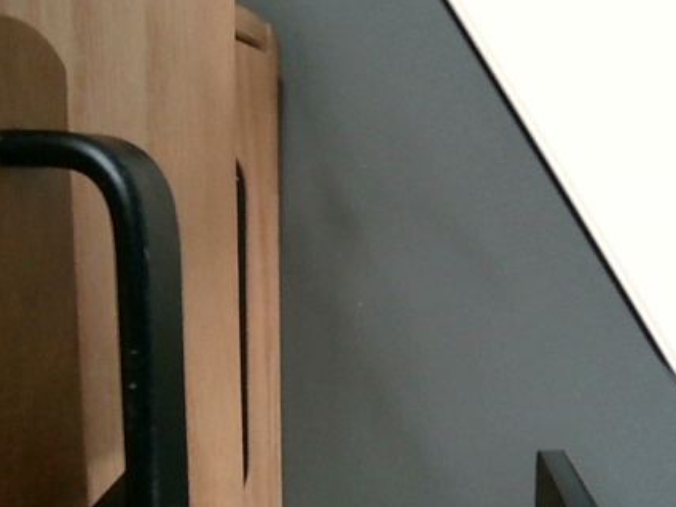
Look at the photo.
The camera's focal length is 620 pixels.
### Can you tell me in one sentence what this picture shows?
It is a close-up of a light wooden piece with a curved black handle on the left, beside a plain grey surface with a bright white panel in the upper right and a small dark object at the bottom right.

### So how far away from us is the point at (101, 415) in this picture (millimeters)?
162 mm

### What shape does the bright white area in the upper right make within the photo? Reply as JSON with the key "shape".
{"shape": "triangle"}

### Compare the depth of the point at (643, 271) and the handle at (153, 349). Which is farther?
The point at (643, 271)

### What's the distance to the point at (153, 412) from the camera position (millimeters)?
117 mm

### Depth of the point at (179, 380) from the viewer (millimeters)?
124 mm

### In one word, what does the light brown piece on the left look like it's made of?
Wood

